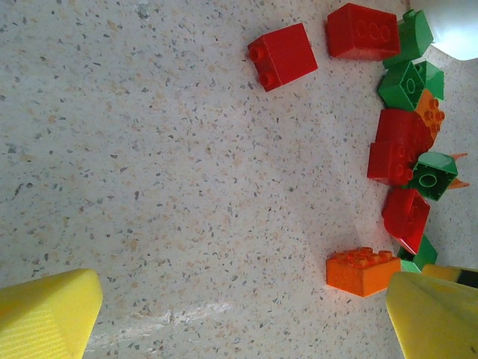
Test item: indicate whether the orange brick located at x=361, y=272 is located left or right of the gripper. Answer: Right
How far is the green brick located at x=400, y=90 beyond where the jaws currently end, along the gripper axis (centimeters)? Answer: 18.4 cm
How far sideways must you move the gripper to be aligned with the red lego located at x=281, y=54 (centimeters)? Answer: 2.2 cm to the right
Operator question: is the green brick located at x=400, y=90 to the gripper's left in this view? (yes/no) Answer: No
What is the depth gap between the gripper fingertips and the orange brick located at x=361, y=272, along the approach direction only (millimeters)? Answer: 79 mm
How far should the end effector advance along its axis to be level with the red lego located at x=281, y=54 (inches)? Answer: 5.0 in
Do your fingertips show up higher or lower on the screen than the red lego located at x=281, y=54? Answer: Lower
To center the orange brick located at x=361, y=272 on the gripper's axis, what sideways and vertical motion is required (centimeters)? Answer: 8.0 cm to the right, 7.2 cm down
